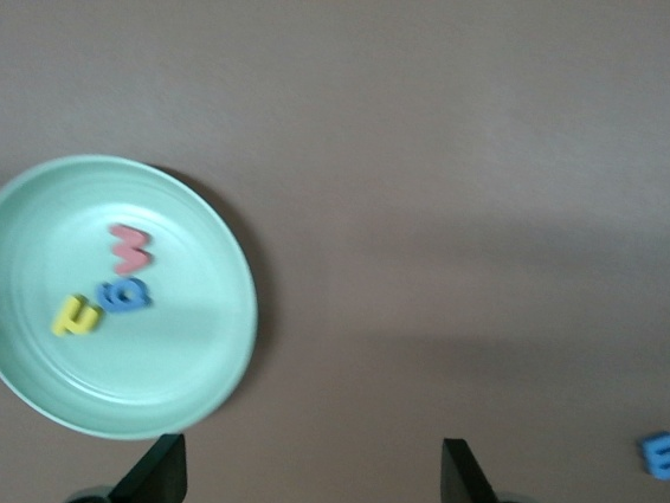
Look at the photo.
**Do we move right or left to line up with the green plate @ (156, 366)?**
left

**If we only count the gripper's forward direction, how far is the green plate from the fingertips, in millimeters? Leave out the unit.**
179

